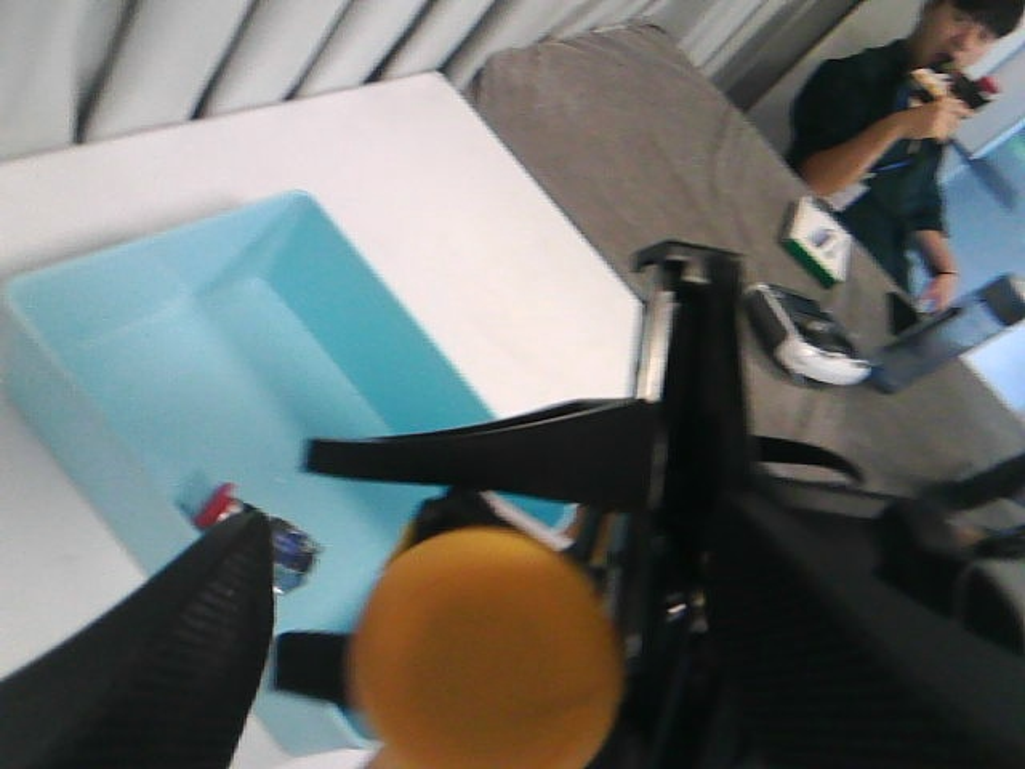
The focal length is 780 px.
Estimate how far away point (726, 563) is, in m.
0.11
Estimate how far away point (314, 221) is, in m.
0.61
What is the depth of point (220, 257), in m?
0.59
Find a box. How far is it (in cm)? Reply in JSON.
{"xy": [180, 359], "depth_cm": 57.8}
